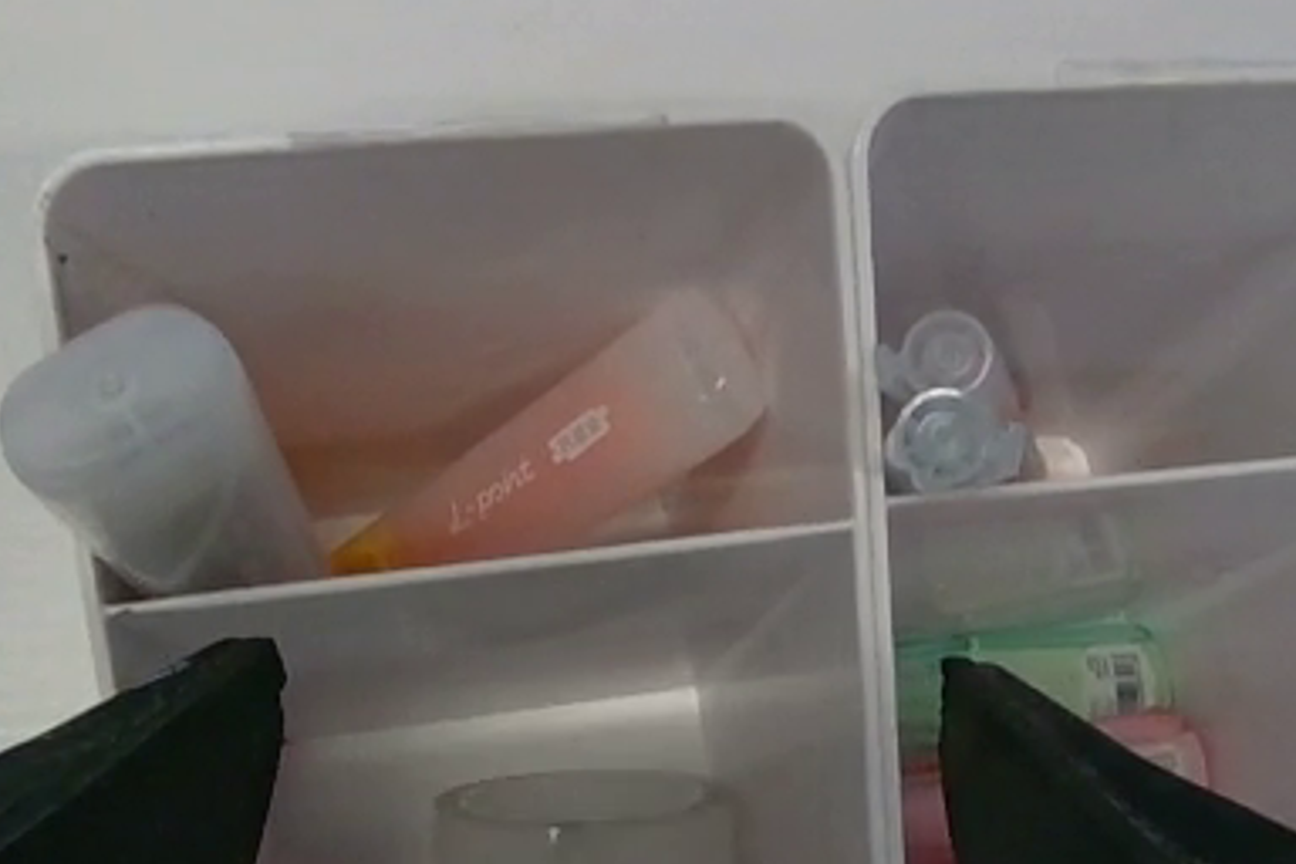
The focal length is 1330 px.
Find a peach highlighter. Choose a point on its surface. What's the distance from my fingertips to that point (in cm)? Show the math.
Where the fingertips would meet: pixel (600, 687), depth ≈ 14.9 cm
Peach highlighter: pixel (555, 467), depth ≈ 20.9 cm
Forward = object depth − fingertip depth = 20.9 − 14.9 = 6.0 cm
Right of the fingertips ≈ -1.0 cm
Down from the fingertips ≈ -2.8 cm
Distance = √(forward² + right² + down²) = √(6.0² + (-1.0)² + (-2.8)²) = 6.7 cm
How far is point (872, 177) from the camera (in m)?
0.178
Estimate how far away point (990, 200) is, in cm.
19.1
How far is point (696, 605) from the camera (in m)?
0.195
